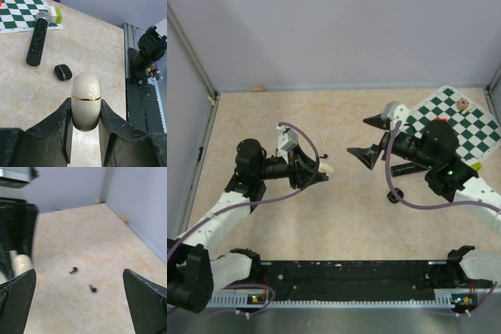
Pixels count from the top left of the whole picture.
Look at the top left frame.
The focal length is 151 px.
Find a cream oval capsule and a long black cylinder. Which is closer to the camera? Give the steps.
Cream oval capsule: at (85, 88), depth ≈ 10.6 cm
Long black cylinder: at (36, 43), depth ≈ 44.0 cm
Depths: 10.6 < 44.0
Closer: cream oval capsule
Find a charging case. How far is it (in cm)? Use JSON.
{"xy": [63, 72], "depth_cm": 42.3}
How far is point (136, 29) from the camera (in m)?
0.78
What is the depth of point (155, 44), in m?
0.46
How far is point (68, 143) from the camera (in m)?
0.10
